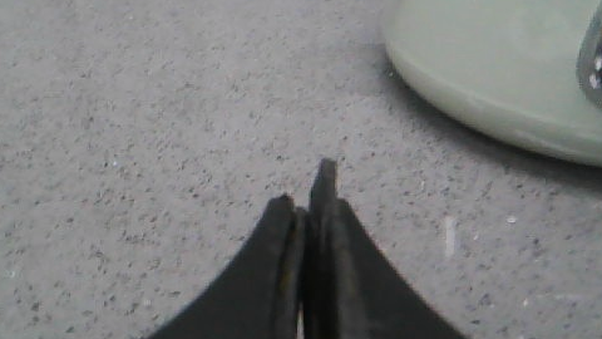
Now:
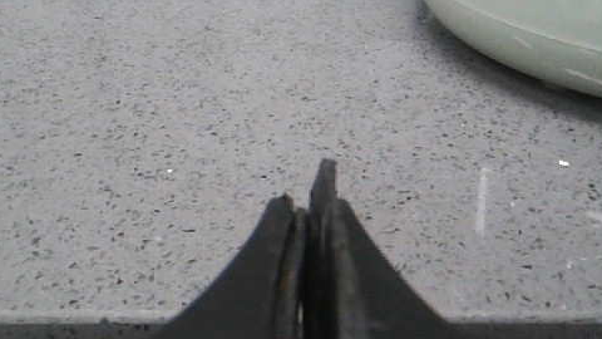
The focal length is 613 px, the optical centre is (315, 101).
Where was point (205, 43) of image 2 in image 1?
[186, 100]
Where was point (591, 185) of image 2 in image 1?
[535, 241]
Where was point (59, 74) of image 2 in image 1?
[50, 137]
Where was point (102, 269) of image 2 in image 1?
[96, 333]
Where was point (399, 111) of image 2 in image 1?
[365, 169]
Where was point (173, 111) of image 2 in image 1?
[158, 172]
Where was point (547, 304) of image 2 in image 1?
out of view
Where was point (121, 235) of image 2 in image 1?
[112, 299]
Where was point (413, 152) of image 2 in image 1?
[377, 211]
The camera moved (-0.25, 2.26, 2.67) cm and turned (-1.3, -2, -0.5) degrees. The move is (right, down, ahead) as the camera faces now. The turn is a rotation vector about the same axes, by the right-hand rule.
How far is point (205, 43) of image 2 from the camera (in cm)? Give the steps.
Same point in image 1: (186, 100)
Lens distortion: small
With the camera's turn undone = (186, 100) rotated by (1.3, 2, 0.5) degrees = (208, 85)
Shift in y = 85 - 43 = 42 px
Pixels from centre = 85 - 101 = -16 px
Depth = (focal length * move down - pixels from centre * move ahead) / shift = (613 * 2.26 - (-16) * 2.67) / 42 = (1385.38 - (-42.72)) / 42 = 1428.1 / 42 = 34.0 cm
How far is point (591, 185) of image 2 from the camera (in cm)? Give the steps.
Same point in image 1: (535, 241)
Lens distortion: small
With the camera's turn undone = (535, 241) rotated by (1.3, 2, 0.5) degrees = (557, 230)
Shift in y = 230 - 185 = 45 px
Pixels from centre = 230 - 101 = 129 px
Depth = (focal length * move down - pixels from centre * move ahead) / shift = (613 * 2.26 - 129 * 2.67) / 45 = (1385.38 - 344.43) / 45 = 1040.95 / 45 = 23.1 cm
